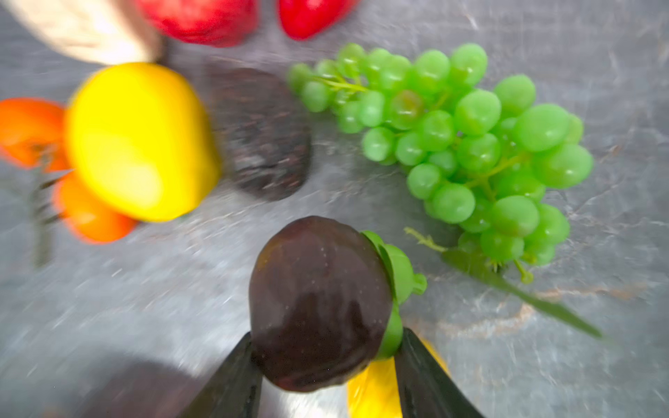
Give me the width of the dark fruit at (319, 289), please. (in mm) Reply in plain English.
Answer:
Side to side, the width of the dark fruit at (319, 289) is about 47 mm.
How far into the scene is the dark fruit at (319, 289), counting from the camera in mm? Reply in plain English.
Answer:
From where the picture was taken, the dark fruit at (319, 289) is about 72 mm away.
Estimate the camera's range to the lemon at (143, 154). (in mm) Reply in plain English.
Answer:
From the viewpoint of this photo, the lemon at (143, 154) is 112 mm away.
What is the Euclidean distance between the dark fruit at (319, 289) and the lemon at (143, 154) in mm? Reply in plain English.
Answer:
As the crow flies, the dark fruit at (319, 289) to the lemon at (143, 154) is 106 mm.
